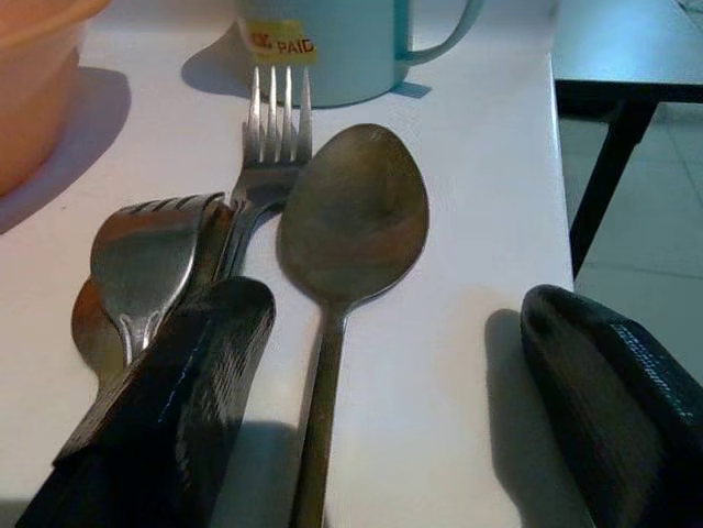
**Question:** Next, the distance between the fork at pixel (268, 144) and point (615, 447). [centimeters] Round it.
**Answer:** 14cm

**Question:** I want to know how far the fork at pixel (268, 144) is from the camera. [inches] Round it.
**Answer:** 6in

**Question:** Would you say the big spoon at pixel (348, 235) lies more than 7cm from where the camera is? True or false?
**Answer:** true

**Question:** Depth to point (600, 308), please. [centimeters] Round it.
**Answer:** 8cm

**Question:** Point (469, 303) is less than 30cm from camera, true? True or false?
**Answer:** true

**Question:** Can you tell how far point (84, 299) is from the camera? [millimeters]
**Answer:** 115mm

